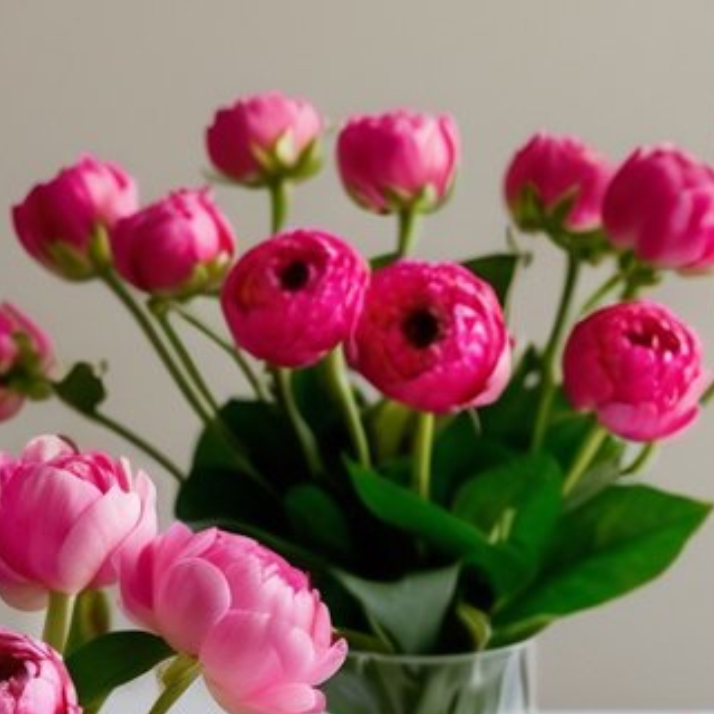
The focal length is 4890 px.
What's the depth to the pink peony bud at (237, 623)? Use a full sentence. The distance from the camera to the pink peony bud at (237, 623) is 1.46 meters.
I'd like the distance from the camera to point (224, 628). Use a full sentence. Point (224, 628) has a depth from the camera of 1.46 meters.
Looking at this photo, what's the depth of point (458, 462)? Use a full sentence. The camera is separated from point (458, 462) by 1.80 meters.
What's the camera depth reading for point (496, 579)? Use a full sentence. From the lens, point (496, 579) is about 1.75 meters away.
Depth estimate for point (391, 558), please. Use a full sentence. From the viewpoint of this photo, point (391, 558) is 1.77 meters away.
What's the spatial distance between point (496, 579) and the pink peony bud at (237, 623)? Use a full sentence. The distance of point (496, 579) from the pink peony bud at (237, 623) is about 0.31 meters.
